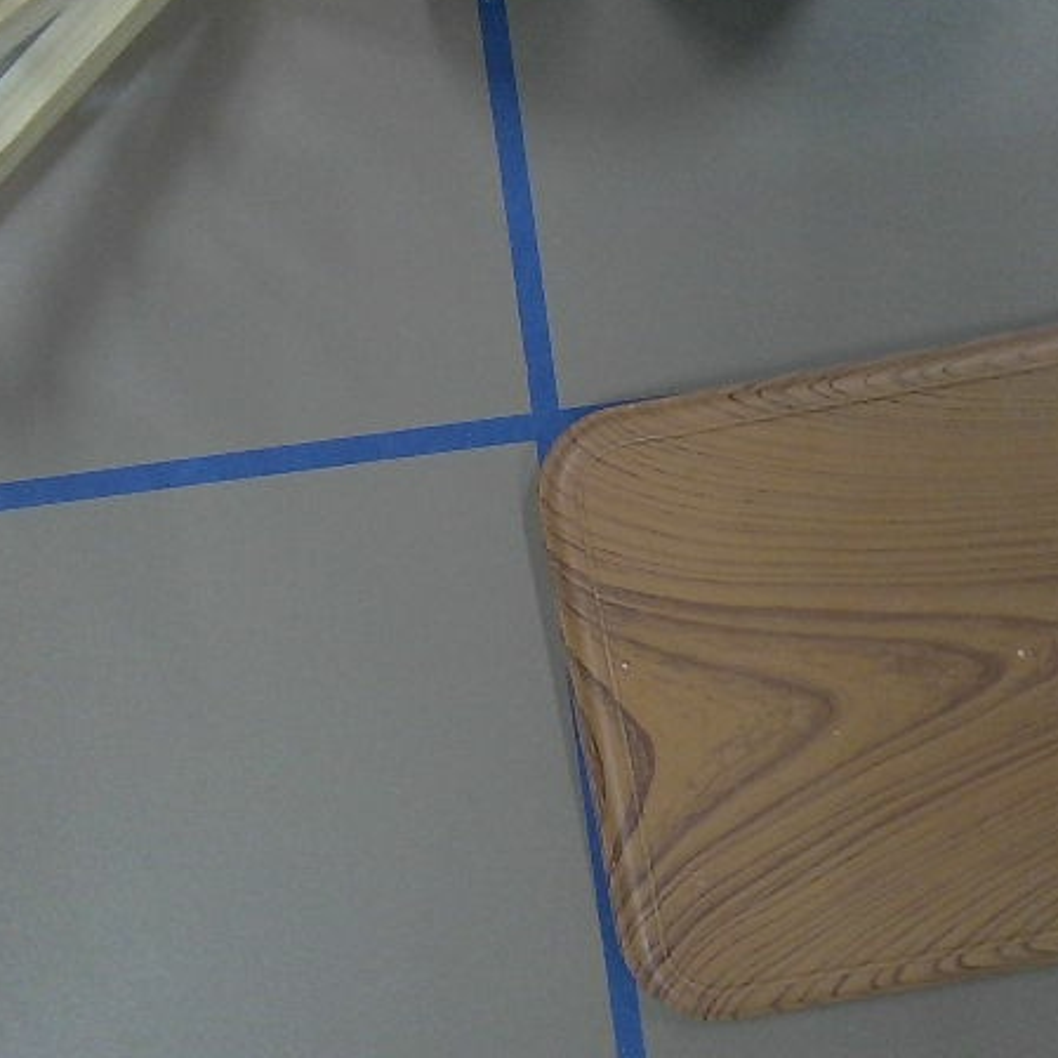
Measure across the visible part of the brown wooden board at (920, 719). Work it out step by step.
Real size: about 21.2 cm
Opposite edges: (857, 369), (967, 974)
Size in pixels = sqrt((967 - 857)^2 + (974 - 369)^2) = 615 px
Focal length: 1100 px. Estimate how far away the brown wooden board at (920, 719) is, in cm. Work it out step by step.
Depth = focal length * real size / size in pixels = 1100 * 21.2 / 615 = 37.9 cm
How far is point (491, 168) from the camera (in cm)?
40.1
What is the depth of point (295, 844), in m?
0.40
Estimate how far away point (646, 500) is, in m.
0.38
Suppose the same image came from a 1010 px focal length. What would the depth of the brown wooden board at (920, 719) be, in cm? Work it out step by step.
Depth = focal length * real size / size in pixels = 1010 * 21.2 / 615 = 34.8 cm
